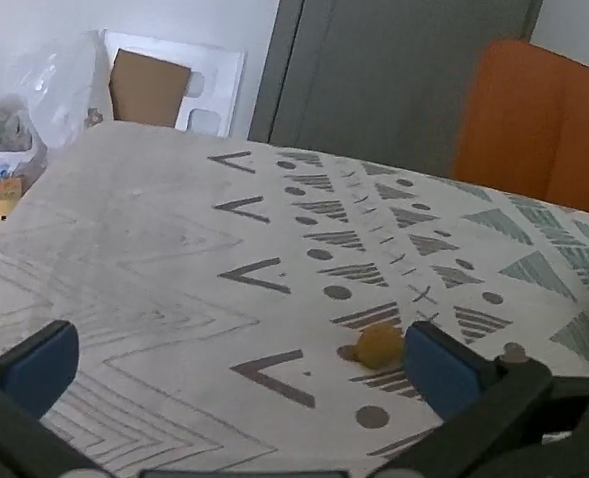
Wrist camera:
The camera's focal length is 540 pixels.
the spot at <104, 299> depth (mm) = 295
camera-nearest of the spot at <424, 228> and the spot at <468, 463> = spot at <468, 463>
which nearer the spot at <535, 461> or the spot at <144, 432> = spot at <535, 461>
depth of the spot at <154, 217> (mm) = 383
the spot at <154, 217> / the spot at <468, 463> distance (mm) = 343
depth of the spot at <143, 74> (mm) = 1605
